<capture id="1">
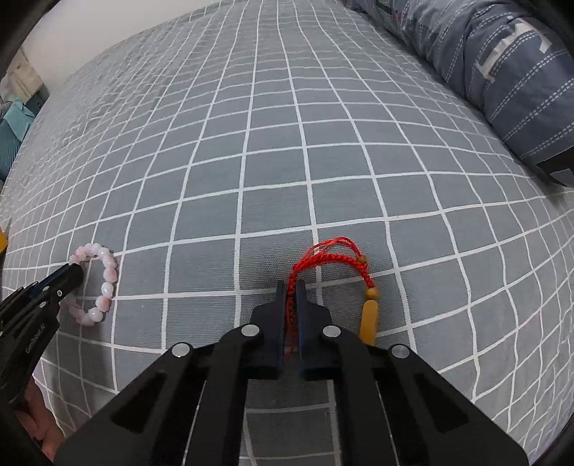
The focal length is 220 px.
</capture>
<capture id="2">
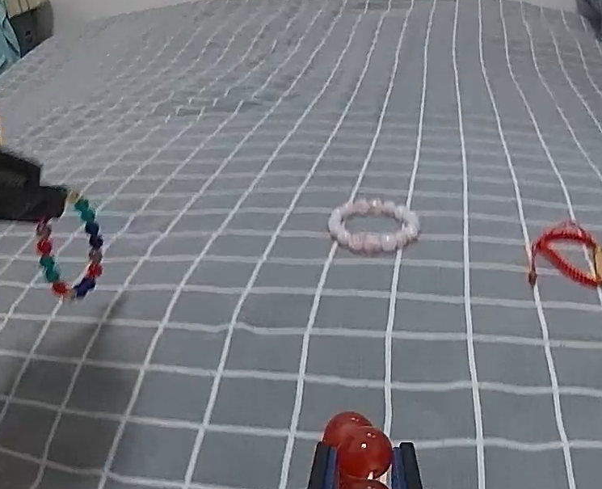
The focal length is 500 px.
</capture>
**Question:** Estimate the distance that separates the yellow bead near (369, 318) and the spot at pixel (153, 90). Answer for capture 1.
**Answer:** Around 430 mm

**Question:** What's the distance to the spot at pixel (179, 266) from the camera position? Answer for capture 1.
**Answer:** Around 130 mm

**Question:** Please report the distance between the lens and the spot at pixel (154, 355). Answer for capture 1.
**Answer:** Around 104 mm

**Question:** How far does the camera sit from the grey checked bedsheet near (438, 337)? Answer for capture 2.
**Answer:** Around 290 mm

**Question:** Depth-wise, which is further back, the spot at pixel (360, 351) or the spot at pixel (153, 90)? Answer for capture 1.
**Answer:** The spot at pixel (153, 90)

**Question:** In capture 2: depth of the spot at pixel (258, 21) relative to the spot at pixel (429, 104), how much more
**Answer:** Around 375 mm

